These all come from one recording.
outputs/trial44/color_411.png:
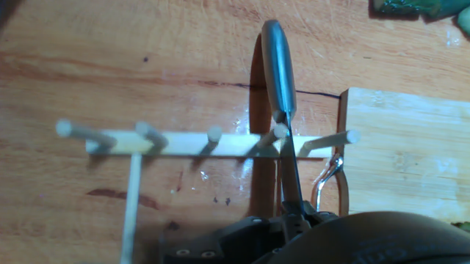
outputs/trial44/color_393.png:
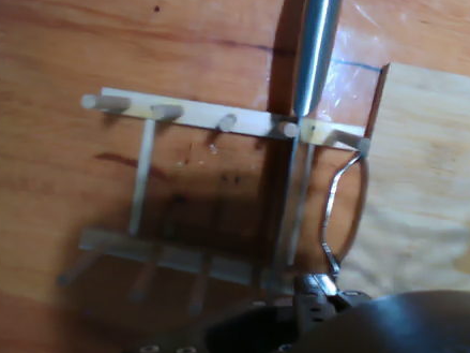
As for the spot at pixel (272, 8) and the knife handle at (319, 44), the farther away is the spot at pixel (272, 8).
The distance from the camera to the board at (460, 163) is 38.7 cm.
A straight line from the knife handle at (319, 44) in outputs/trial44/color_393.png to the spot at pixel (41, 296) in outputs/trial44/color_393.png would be 31.5 cm long.
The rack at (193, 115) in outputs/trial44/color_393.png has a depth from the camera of 38.6 cm.
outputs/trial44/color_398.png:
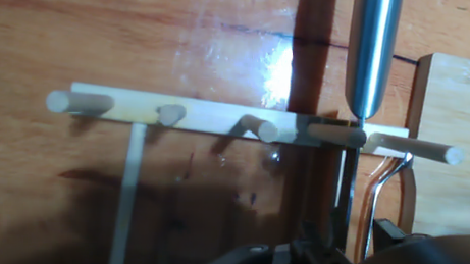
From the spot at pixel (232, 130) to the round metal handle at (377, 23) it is 11.5 cm.
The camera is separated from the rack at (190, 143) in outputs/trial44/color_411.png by 28.9 cm.
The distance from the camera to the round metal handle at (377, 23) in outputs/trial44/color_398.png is 20.8 cm.
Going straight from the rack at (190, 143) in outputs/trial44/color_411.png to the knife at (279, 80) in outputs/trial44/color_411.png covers 10.7 cm.
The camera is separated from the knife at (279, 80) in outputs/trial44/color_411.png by 22.1 cm.
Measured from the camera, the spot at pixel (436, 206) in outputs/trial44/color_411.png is 29.9 cm away.
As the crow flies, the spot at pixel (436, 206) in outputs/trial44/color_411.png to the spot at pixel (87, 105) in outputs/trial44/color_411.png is 32.8 cm.
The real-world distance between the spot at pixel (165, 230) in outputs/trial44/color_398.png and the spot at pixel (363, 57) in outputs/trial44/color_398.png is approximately 17.1 cm.
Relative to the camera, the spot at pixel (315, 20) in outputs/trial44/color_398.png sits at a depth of 30.6 cm.
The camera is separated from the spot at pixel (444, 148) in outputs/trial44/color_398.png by 20.2 cm.
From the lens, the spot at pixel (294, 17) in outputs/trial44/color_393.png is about 39.2 cm away.
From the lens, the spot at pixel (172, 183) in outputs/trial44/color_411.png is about 29.8 cm away.
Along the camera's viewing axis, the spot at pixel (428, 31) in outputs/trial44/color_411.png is 33.9 cm out.
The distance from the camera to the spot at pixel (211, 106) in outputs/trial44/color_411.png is 31.1 cm.
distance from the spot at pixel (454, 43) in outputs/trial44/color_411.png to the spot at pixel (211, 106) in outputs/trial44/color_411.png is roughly 25.6 cm
